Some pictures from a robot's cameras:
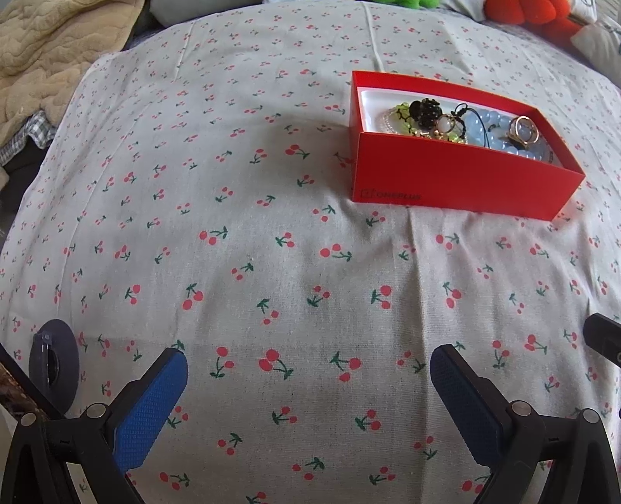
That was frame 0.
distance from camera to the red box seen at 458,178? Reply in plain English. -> Around 160 mm.
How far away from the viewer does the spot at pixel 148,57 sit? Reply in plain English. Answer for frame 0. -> Approximately 367 mm.
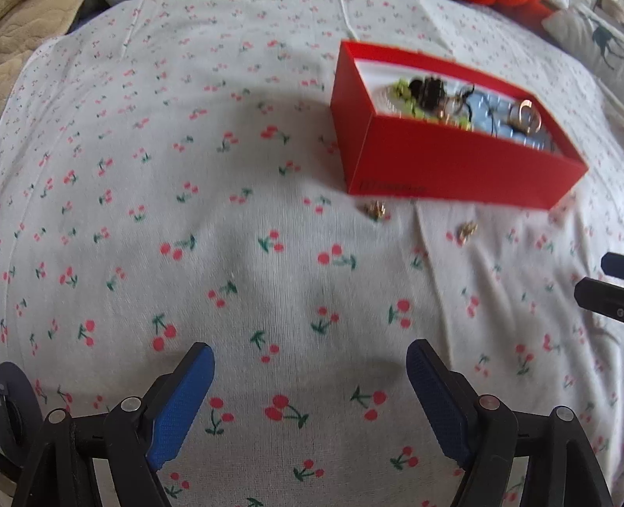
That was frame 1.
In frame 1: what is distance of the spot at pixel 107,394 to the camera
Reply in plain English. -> Maybe 102 mm.
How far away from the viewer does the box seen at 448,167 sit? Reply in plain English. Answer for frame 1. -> Somewhere near 137 mm.
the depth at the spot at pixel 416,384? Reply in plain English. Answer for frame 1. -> It's about 100 mm away.
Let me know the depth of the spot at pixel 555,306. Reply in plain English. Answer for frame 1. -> That's 138 mm.
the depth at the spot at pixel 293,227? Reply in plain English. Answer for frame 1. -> About 143 mm from the camera.
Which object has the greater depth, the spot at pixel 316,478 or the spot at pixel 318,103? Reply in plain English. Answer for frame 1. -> The more distant is the spot at pixel 318,103.
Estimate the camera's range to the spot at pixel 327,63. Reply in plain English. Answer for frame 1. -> The depth is 214 mm.
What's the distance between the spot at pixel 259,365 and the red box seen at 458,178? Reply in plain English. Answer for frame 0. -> Around 163 mm.
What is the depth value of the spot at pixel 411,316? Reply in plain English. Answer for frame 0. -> I'd say 149 mm.
